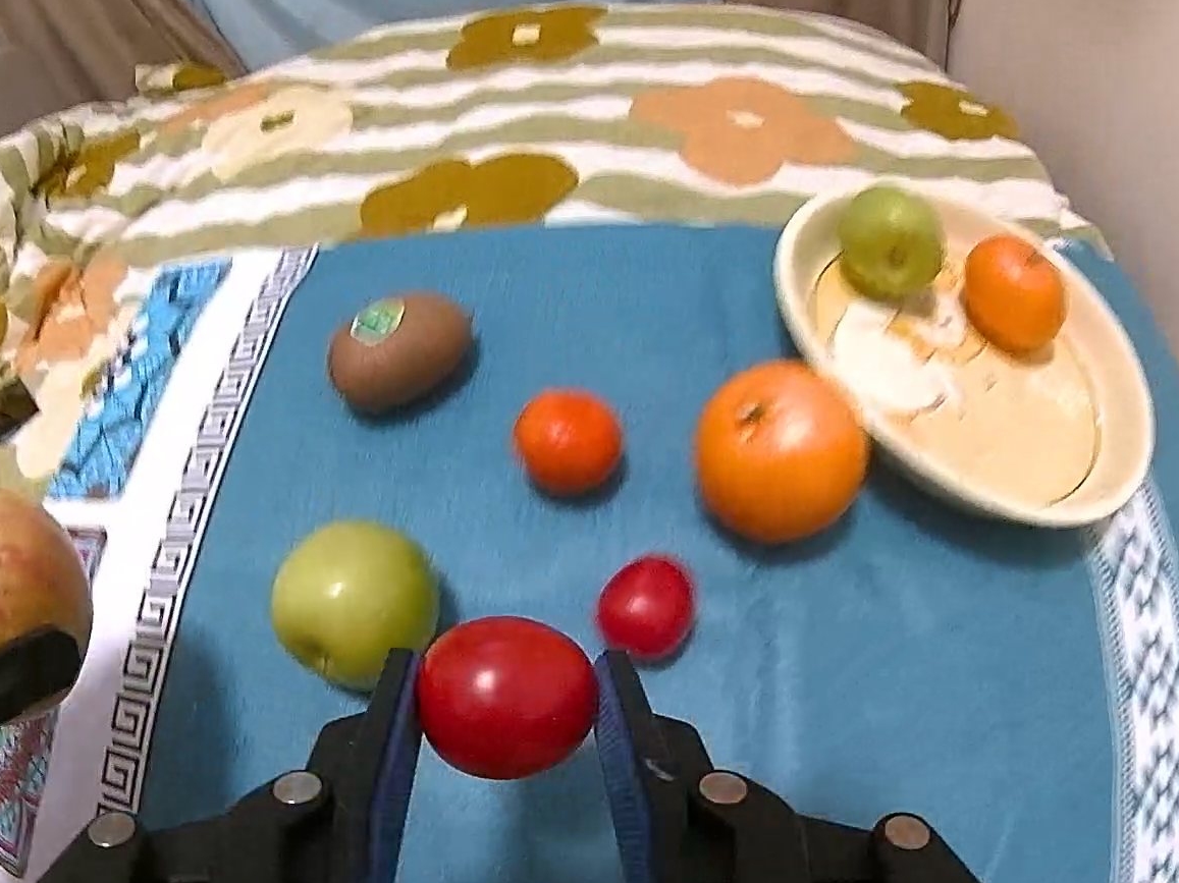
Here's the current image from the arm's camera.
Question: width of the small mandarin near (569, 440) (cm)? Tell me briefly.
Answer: The small mandarin near (569, 440) is roughly 4 cm across.

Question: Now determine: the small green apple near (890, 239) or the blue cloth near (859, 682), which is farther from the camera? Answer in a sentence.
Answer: Of the small green apple near (890, 239) and the blue cloth near (859, 682), the more distant from the viewpoint is the small green apple.

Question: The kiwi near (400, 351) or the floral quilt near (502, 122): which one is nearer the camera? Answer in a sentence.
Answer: Between the kiwi near (400, 351) and the floral quilt near (502, 122), the one closer to the camera is the kiwi.

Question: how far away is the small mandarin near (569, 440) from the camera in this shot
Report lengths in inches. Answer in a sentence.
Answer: From the viewpoint of this photo, the small mandarin near (569, 440) is 8 in away.

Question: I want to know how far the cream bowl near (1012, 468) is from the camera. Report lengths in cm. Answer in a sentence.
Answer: The range from the camera to the cream bowl near (1012, 468) is 20 cm.

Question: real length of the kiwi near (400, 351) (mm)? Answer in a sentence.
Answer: The longest measurement of the kiwi near (400, 351) is around 66 mm.

